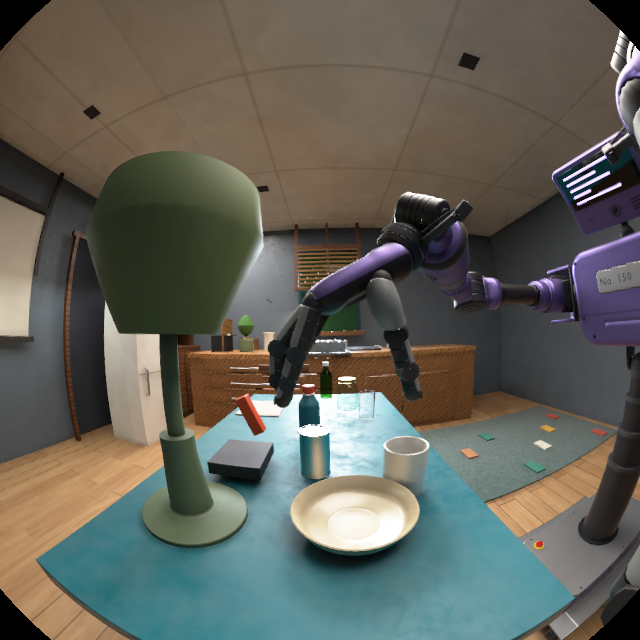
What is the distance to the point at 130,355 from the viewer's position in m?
1.89

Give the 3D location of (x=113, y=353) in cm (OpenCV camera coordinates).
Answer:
(-205.3, 33.3, 189.9)

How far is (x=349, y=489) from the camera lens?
0.40 meters

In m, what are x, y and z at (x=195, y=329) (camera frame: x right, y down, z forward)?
(-0.160, 0.012, 0.297)

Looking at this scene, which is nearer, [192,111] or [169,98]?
[169,98]

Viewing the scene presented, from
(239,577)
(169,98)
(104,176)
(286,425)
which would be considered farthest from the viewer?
(104,176)

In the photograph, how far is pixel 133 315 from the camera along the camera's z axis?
248 mm

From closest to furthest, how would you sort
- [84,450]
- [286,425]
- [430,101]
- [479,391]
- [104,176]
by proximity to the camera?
[286,425] < [430,101] < [84,450] < [104,176] < [479,391]

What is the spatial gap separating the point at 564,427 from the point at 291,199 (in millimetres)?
4017

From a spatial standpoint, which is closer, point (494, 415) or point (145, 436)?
point (145, 436)

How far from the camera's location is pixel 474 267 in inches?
140.37

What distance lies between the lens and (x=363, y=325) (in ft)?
11.70

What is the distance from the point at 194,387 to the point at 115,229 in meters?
2.88

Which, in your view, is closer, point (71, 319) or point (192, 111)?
point (192, 111)

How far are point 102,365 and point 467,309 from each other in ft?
11.17

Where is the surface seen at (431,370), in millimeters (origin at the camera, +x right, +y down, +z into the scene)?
(1241, 562, 2578)

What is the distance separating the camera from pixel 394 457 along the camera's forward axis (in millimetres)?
379

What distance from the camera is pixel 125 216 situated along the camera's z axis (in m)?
0.20

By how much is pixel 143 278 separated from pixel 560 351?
3.74m

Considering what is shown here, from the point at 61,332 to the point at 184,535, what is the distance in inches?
108.99

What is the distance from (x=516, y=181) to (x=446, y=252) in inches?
111.76

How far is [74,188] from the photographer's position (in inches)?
59.56

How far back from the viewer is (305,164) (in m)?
2.10
